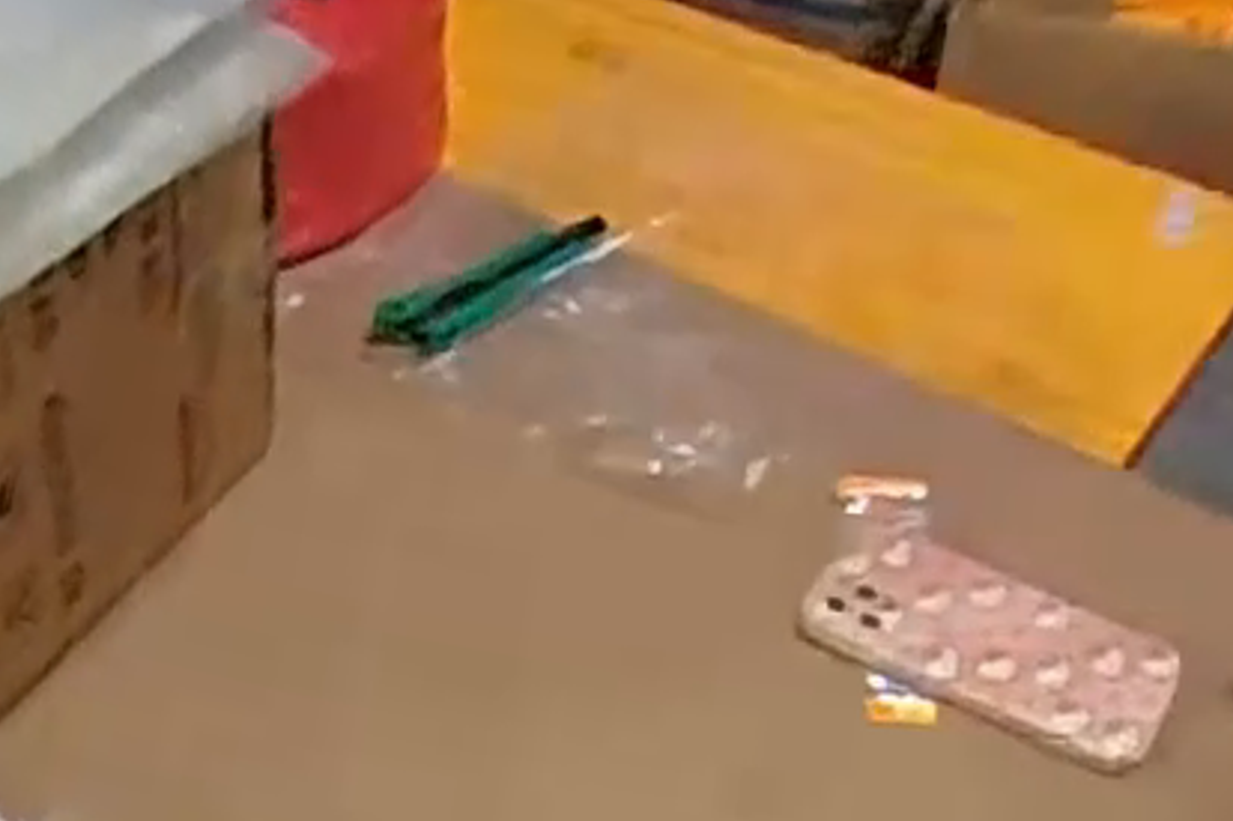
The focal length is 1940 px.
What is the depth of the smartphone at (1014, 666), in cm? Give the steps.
Opposite edges: (822, 572), (1164, 727)
Physical size parallel to the image plane ≈ 17.1 cm
Size in pixels = √((1164 - 822)² + (727 - 572)²) = 375 px
Depth = focal length × physical size / size in pixels = 1940 × 17.1 / 375 = 88.5 cm
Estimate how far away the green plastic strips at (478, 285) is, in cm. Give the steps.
Opposite edges: (371, 346), (616, 236)
Physical size parallel to the image plane ≈ 14.6 cm
Size in pixels = √((616 - 371)² + (346 - 236)²) = 269 px
Depth = focal length × physical size / size in pixels = 1940 × 14.6 / 269 = 105.3 cm
